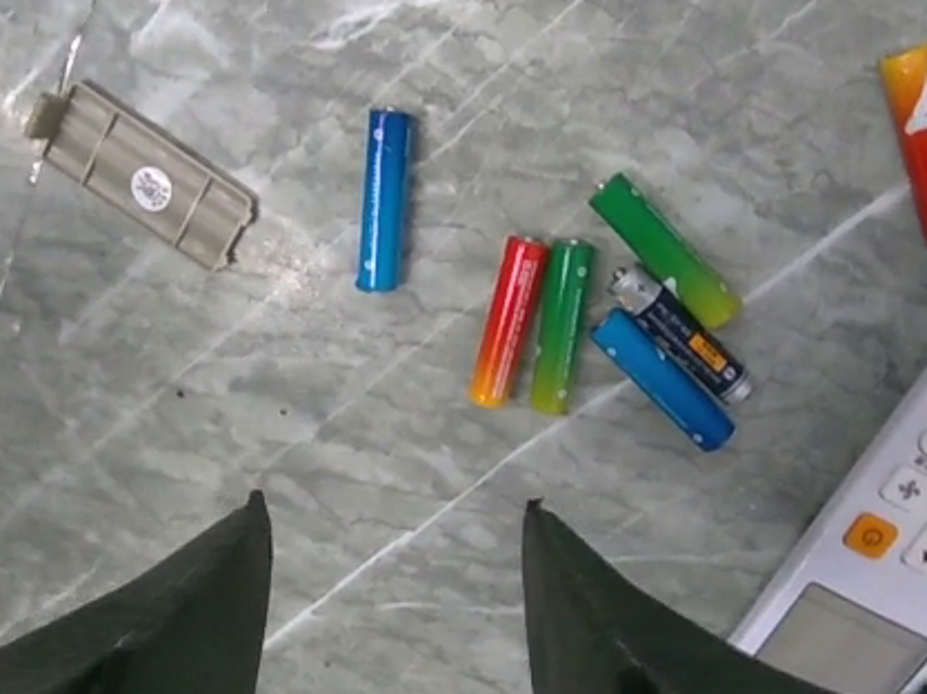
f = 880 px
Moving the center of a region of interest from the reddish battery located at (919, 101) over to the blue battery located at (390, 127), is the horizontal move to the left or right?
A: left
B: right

A

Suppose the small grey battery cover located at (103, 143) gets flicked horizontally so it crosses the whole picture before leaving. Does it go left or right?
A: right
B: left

A

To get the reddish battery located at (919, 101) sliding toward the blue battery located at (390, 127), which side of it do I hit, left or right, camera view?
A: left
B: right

B

